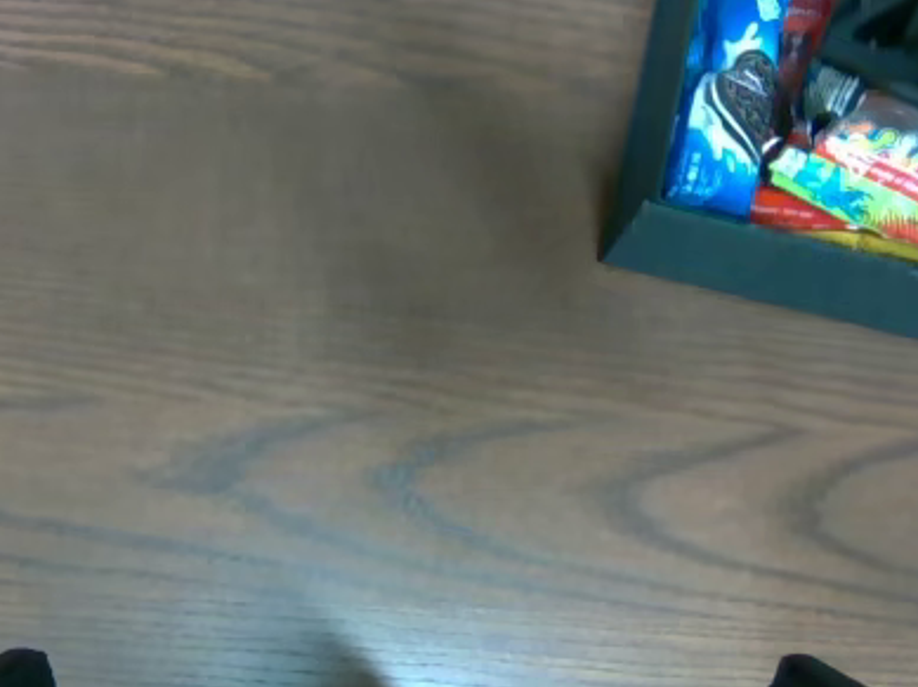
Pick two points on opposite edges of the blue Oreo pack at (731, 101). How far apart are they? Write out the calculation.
Real size ≈ 4.0 cm
Edges: (683, 93), (776, 110)
Size in pixels = √((776 − 683)² + (110 − 93)²) = 95 px
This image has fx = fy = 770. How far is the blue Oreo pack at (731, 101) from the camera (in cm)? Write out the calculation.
Depth = focal length × real size / size in pixels = 770 × 4.0 / 95 = 32.4 cm
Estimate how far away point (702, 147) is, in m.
0.32
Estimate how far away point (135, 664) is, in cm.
37.6
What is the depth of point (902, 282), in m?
0.34
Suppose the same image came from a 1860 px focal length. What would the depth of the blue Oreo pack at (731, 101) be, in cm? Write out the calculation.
Depth = focal length × real size / size in pixels = 1860 × 4.0 / 95 = 78.3 cm
